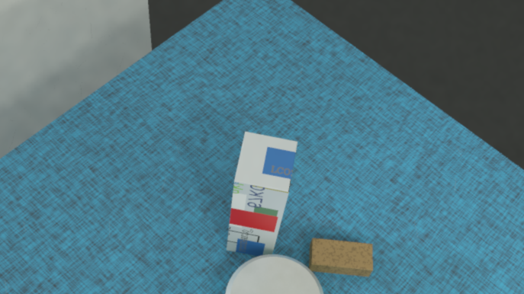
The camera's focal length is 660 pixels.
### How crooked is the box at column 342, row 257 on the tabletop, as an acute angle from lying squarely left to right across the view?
4°.

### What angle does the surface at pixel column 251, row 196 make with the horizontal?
90°.

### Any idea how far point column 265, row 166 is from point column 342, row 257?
14.0 centimetres.

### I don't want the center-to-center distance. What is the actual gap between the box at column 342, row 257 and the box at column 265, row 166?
3.3 centimetres.

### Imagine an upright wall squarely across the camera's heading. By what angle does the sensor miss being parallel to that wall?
57°.

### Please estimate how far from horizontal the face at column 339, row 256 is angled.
0°.

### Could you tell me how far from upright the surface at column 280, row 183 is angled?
90°.

